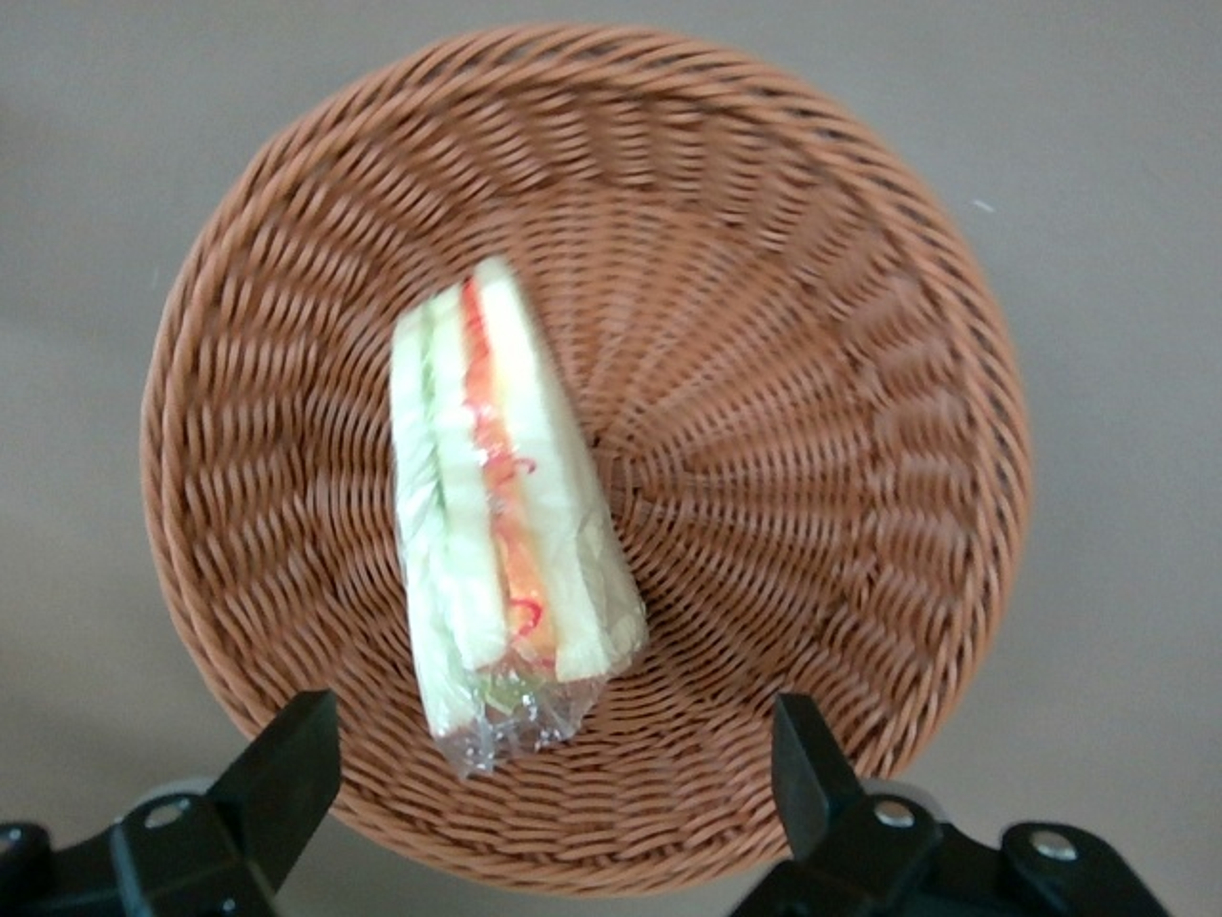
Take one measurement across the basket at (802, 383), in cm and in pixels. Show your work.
Real size ≈ 29.1 cm
Opposite edges: (228, 710), (934, 207)
Size in the image = sqrt((934 - 228)^2 + (710 - 207)^2) = 867 px
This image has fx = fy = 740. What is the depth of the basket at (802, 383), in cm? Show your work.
Depth = focal length * real size / size in the image = 740 * 29.1 / 867 = 24.8 cm
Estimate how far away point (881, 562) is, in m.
0.276
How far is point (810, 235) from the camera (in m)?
0.249
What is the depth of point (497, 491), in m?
0.201
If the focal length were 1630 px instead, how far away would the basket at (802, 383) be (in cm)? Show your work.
Depth = focal length * real size / size in the image = 1630 * 29.1 / 867 = 54.7 cm
